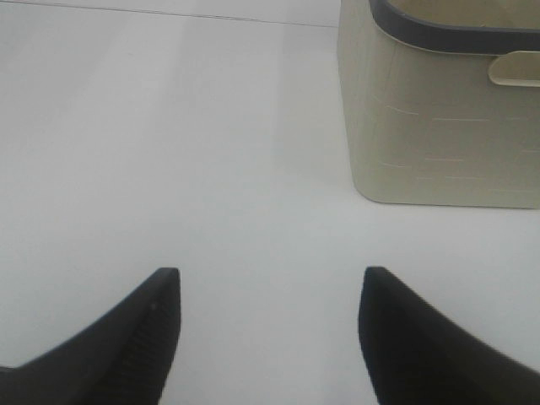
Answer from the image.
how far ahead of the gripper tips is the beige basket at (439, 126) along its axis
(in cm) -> 25.5
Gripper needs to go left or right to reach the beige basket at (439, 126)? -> right
